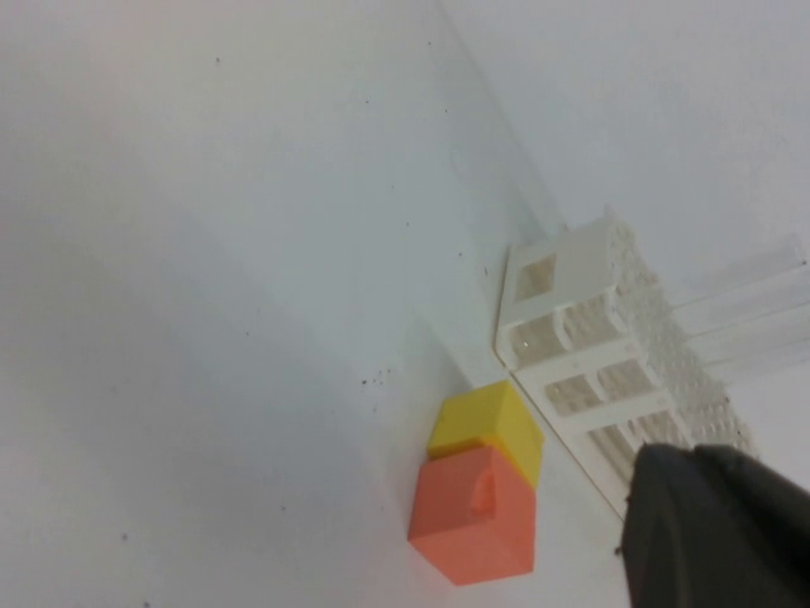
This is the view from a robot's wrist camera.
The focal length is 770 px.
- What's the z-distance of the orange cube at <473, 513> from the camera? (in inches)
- Depth: 10.9 inches.
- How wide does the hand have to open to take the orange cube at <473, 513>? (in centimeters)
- Close to 4.8 centimeters.
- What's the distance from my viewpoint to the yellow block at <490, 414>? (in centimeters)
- Somewhere near 31.6 centimeters.
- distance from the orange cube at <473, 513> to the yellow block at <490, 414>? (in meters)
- The distance is about 0.051 meters.
